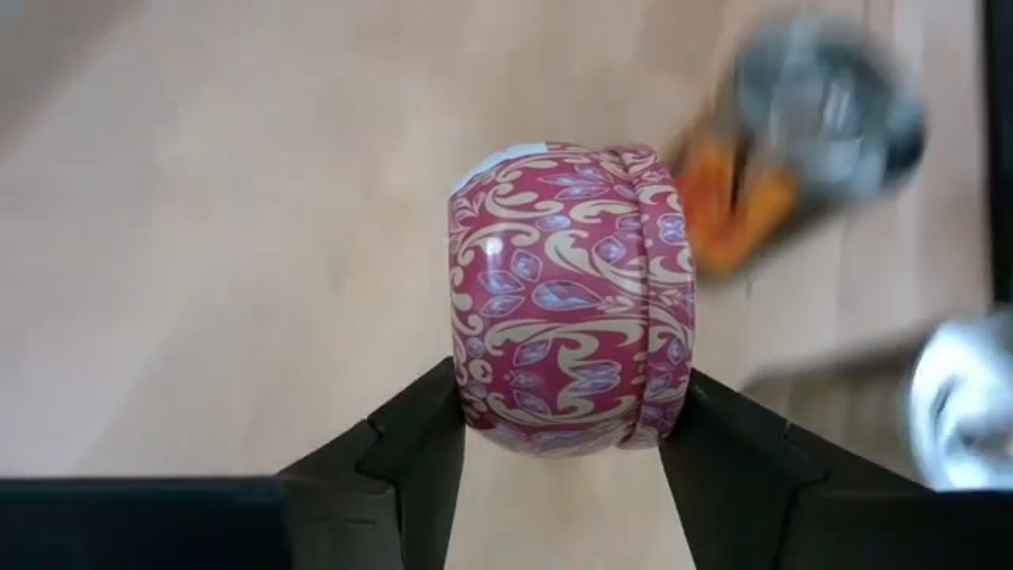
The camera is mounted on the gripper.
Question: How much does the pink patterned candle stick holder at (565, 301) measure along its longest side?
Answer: It's 2.2 inches long.

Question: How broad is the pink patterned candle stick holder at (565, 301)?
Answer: roughly 1.5 inches

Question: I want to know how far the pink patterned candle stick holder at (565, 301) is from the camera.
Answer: Looks like 3.2 inches.

